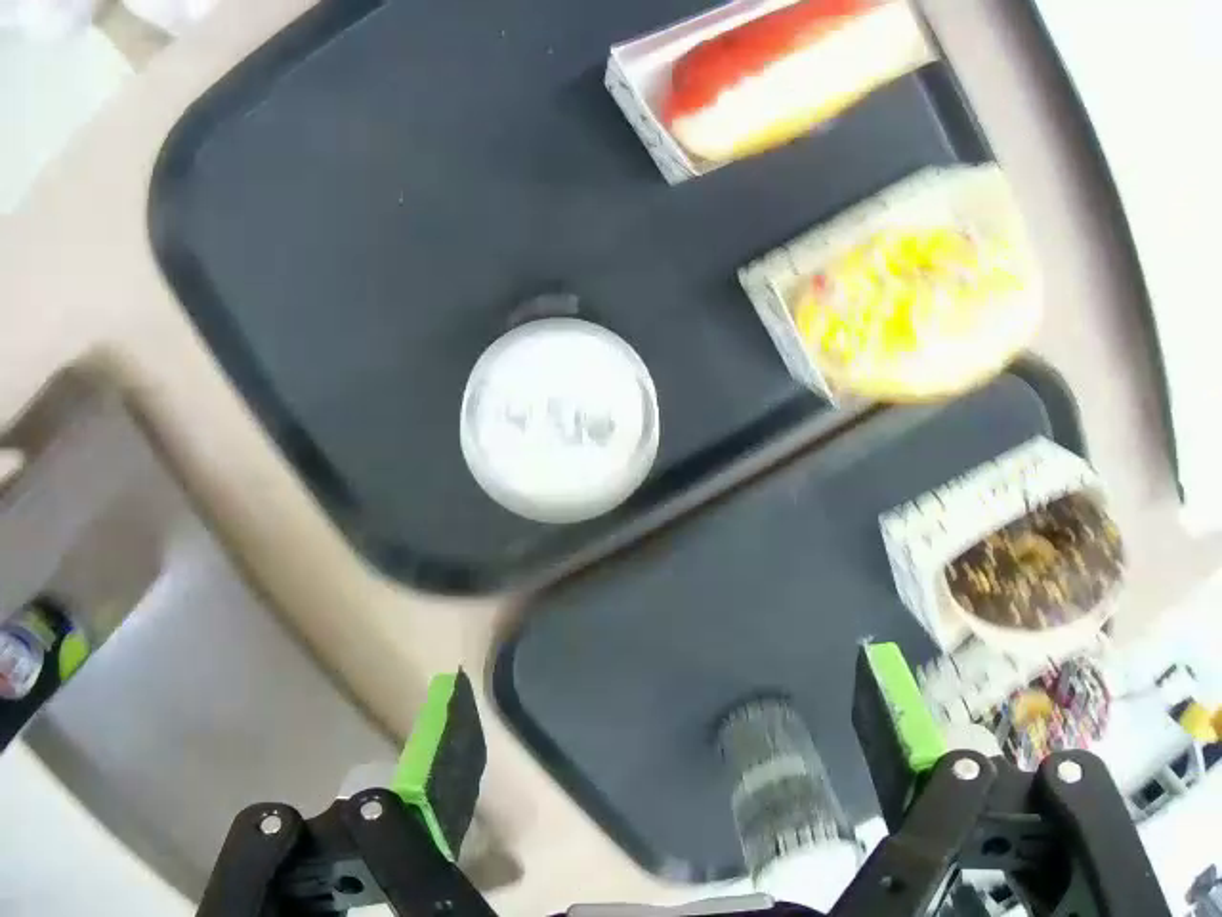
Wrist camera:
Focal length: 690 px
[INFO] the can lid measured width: 51 millimeters
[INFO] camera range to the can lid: 171 millimeters
